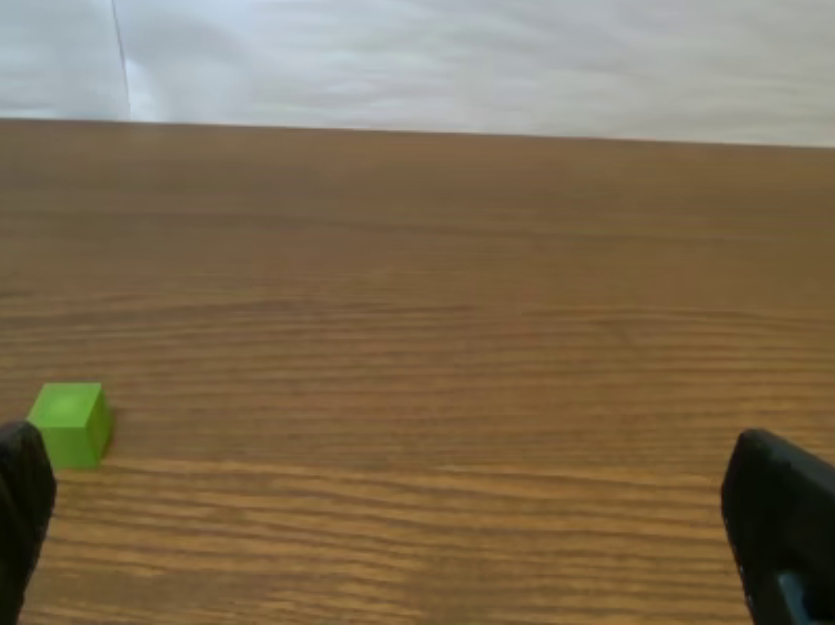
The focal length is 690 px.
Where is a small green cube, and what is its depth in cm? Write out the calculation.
Pixel: (72, 415)
Opposite edges: (69, 384), (69, 466)
Apparent span = 466 − 384 = 82 px
Actual span ≈ 3.6 cm
Distance = focal length × actual span / apparent span = 690 × 3.6 / 82 = 30.3 cm
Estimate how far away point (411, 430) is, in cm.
33.0
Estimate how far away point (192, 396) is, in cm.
34.3
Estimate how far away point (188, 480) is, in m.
0.30
